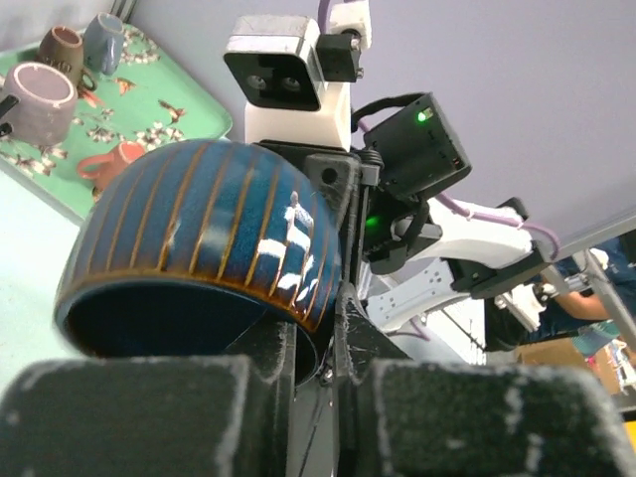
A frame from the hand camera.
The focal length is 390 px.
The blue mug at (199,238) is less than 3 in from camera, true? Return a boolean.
False
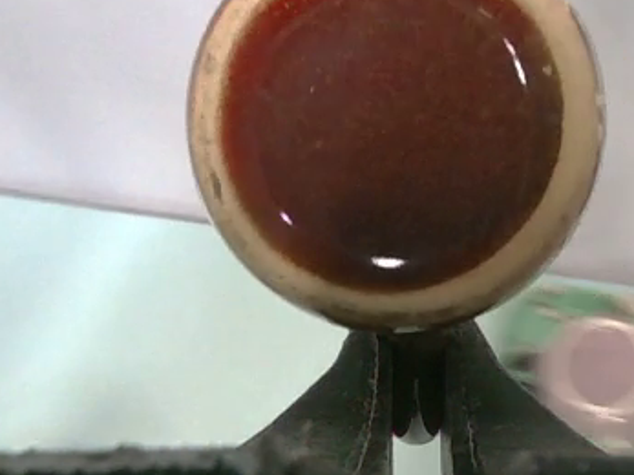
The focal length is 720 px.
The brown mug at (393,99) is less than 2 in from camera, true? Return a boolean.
False
